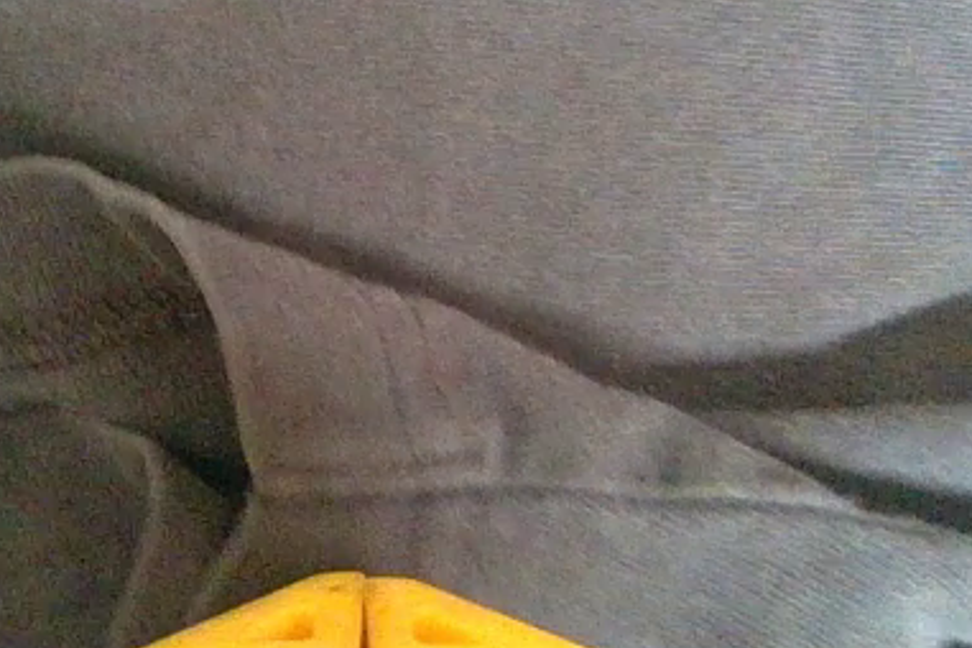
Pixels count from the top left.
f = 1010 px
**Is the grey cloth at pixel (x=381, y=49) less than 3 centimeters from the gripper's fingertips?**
no

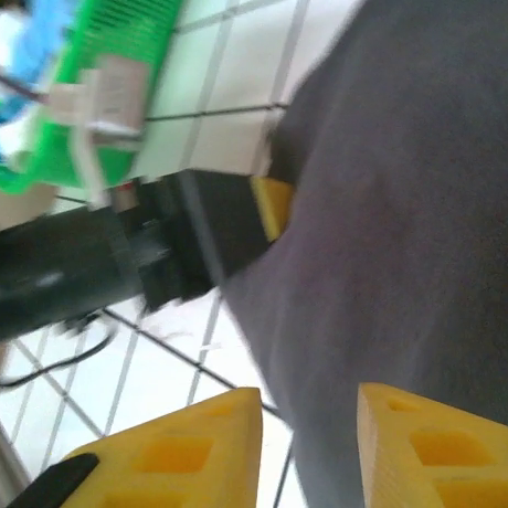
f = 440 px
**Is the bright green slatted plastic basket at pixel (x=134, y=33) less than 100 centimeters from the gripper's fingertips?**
yes

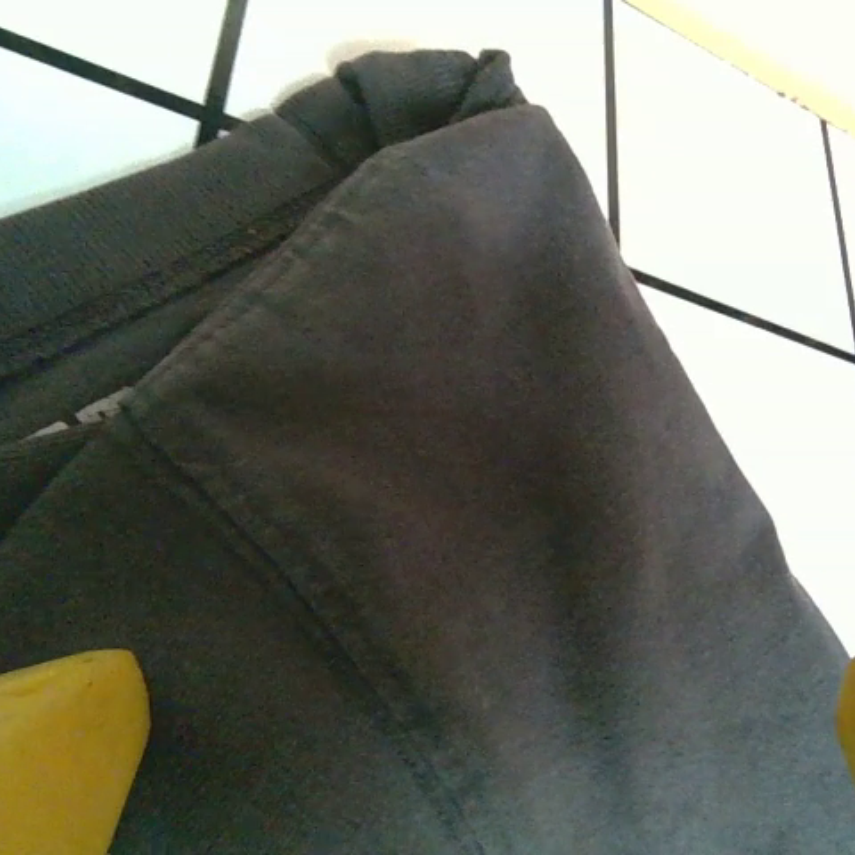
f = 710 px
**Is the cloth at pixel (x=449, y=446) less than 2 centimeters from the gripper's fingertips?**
no

